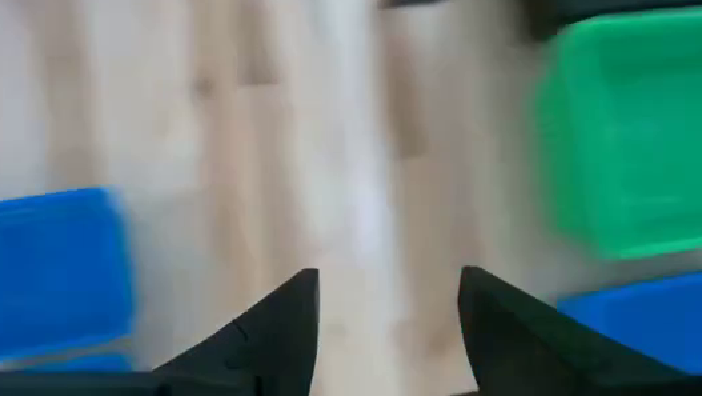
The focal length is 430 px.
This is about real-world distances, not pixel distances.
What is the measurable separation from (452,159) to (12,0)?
0.421 meters

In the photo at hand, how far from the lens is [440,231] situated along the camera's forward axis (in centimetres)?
40.9

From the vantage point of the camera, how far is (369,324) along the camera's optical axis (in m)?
0.389

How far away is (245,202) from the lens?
387mm

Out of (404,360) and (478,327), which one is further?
(404,360)

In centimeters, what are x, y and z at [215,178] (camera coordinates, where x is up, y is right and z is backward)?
(1.8, -12.1, -38.5)

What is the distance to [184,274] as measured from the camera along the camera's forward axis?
0.372 meters

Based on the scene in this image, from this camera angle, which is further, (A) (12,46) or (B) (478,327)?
(A) (12,46)

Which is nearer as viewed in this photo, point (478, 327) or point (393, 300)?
point (478, 327)

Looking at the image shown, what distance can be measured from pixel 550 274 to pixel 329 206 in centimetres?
22.6

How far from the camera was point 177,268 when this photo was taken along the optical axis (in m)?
0.372

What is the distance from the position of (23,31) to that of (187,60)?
0.465 ft

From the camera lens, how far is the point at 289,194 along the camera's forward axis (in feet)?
1.291

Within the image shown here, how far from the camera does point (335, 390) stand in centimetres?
37.8

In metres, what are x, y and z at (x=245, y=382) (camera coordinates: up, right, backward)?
(-0.024, -0.014, -0.055)

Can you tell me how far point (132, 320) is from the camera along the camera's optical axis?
1.185 ft

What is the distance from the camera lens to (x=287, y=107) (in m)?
0.402

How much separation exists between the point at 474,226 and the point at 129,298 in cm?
31.7

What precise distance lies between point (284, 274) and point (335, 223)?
2.54 inches

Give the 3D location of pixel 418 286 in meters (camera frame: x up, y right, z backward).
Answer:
(-0.082, 0.063, -0.400)

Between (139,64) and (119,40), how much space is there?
0.093 feet
